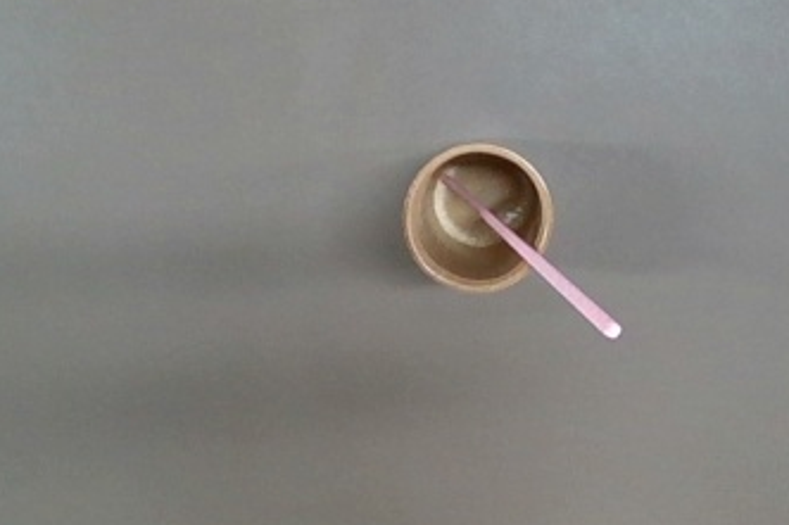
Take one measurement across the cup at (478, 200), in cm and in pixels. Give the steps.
Real size ≈ 9.7 cm
Opposite edges: (478, 143), (478, 291)
Size in the image = 291 − 143 = 148 px
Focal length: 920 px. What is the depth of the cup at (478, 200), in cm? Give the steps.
Depth = focal length × real size / size in the image = 920 × 9.7 / 148 = 60.3 cm
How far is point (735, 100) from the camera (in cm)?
60.4
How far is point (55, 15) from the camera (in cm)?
60.8
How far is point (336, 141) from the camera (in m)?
0.617
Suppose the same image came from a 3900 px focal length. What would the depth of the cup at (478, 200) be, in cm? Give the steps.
Depth = focal length × real size / size in the image = 3900 × 9.7 / 148 = 255.6 cm
